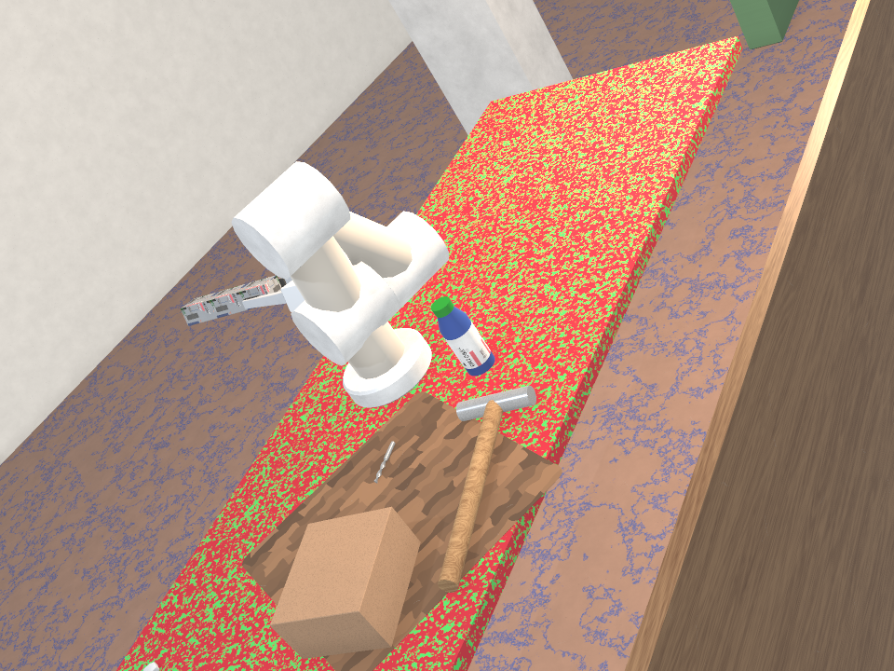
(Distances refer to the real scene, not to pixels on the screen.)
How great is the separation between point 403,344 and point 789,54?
7.747 feet

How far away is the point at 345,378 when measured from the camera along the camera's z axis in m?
1.671

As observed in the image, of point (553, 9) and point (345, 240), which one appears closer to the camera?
point (345, 240)

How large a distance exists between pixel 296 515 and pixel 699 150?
7.275 feet

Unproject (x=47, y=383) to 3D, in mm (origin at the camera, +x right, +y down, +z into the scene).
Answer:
(-1599, 192, 4335)

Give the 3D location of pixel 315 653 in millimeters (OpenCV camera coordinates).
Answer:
(-157, 380, 1294)

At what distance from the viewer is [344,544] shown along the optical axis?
1.312 m

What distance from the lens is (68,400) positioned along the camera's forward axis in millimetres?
4360

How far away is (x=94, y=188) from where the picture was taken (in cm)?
441.8

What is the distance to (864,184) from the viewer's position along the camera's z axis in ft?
4.640

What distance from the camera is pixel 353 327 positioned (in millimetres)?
1558

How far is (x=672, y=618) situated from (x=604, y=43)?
367.2cm

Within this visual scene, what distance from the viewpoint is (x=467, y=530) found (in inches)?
51.26

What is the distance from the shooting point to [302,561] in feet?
4.361

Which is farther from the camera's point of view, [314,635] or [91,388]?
[91,388]

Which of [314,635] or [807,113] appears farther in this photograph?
[807,113]

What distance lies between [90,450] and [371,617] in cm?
295.5
